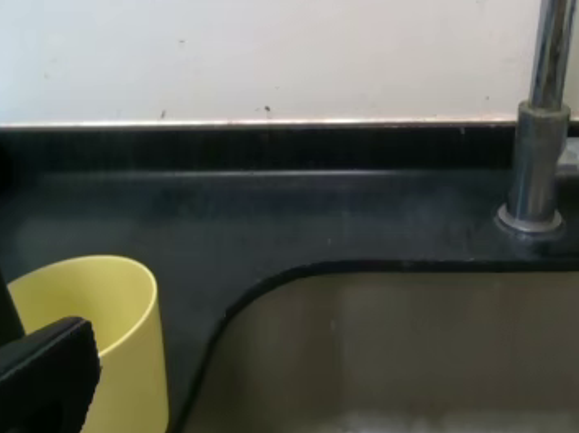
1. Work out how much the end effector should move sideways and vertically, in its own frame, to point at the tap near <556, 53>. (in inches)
Shift 5.5 inches to the right and 1.3 inches down.
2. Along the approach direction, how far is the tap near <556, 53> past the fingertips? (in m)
0.312 metres forward.
